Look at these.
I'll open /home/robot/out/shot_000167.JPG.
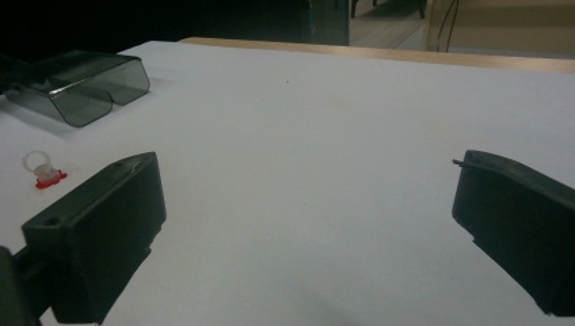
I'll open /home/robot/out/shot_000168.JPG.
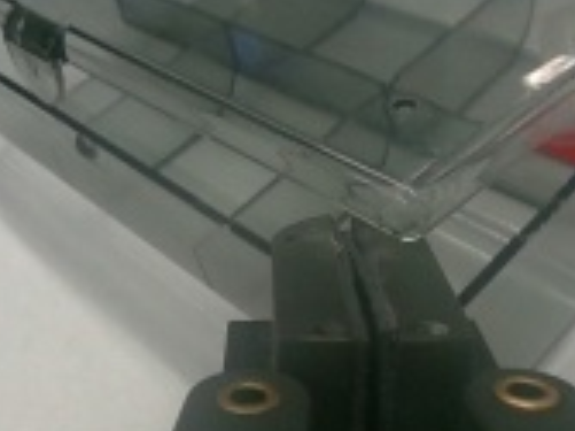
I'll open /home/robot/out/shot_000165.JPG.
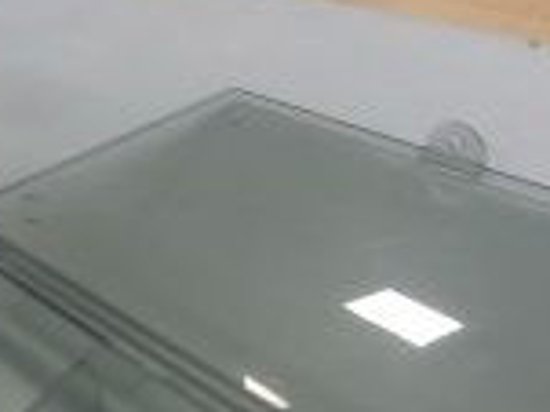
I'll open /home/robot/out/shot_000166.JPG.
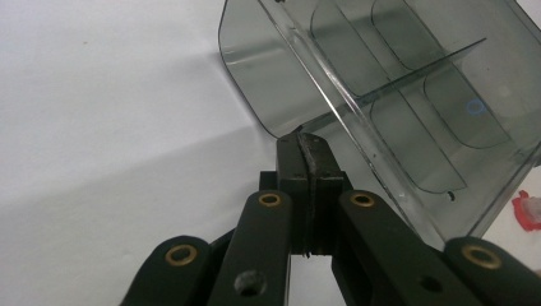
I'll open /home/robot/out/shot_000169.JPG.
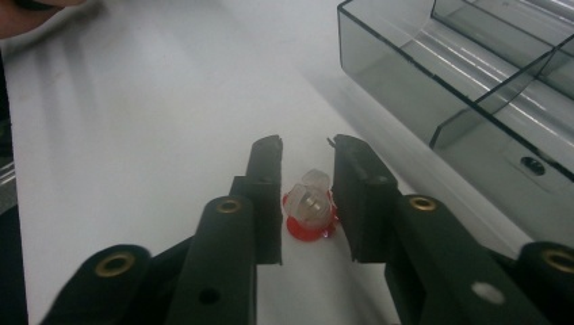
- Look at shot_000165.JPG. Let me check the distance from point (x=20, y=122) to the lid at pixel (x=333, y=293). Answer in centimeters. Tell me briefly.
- 16.7 cm or so.
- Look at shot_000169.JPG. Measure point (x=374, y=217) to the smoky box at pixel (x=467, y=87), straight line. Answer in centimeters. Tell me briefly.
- 11.0 cm or so.
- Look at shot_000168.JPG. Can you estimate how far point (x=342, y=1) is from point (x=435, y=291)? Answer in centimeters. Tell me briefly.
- Straight line: 17.1 cm.
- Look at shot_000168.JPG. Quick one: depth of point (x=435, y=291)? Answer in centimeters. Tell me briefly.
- Roughly 8.5 cm from the viewpoint.
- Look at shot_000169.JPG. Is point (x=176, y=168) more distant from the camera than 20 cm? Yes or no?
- no
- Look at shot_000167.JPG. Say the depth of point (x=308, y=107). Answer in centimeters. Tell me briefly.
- Estimated at 32.3 cm.
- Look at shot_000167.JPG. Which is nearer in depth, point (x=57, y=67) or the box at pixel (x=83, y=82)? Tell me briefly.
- That would be the box at pixel (x=83, y=82).
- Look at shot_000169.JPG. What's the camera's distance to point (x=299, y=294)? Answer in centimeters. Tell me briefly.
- The camera is 11.4 cm from point (x=299, y=294).
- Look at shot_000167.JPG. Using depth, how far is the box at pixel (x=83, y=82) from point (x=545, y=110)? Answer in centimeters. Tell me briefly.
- ~48.4 cm
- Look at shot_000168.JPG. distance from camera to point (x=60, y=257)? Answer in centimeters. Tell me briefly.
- Approximately 20.0 cm.
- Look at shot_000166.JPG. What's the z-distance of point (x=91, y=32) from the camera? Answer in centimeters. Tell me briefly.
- 11.8 cm or so.
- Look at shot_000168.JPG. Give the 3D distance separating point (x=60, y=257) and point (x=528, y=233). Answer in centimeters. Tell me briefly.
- roughly 13.3 cm
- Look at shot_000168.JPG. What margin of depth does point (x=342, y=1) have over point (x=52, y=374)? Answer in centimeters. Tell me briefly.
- Point (x=342, y=1) sits 6.7 cm further back.
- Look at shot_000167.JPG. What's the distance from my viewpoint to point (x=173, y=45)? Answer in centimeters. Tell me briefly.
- 63.6 cm from the camera.
